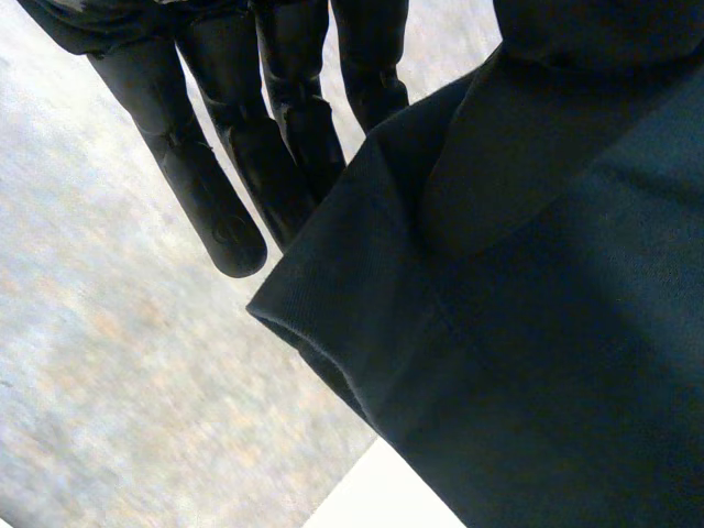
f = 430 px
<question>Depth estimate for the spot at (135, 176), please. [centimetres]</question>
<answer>63.4 centimetres.</answer>
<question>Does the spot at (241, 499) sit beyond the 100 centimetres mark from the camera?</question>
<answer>Nope.</answer>
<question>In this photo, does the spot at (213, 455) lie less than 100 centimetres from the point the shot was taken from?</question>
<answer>Yep.</answer>
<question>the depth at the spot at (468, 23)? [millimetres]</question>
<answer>783 millimetres.</answer>
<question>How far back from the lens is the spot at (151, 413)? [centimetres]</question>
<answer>63.3 centimetres.</answer>
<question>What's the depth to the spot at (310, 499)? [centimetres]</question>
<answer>68.9 centimetres.</answer>
